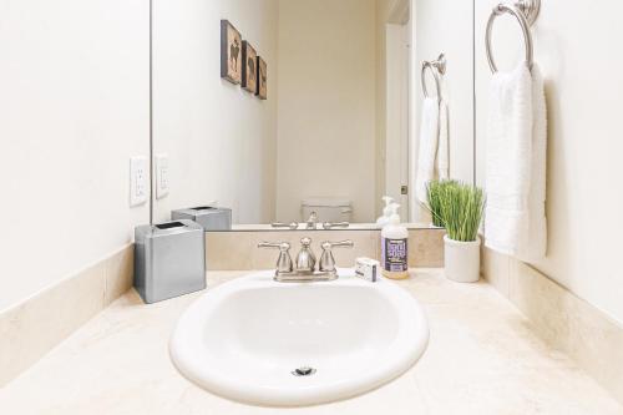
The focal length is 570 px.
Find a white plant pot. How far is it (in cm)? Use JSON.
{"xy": [461, 261], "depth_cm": 126.7}
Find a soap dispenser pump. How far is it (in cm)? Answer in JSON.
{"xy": [395, 247], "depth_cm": 127.5}
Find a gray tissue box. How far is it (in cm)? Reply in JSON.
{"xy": [168, 259], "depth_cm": 116.2}
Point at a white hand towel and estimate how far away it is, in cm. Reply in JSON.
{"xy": [517, 165], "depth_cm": 99.5}
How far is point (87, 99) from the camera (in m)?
1.046
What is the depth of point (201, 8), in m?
1.423
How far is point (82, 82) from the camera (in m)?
1.029
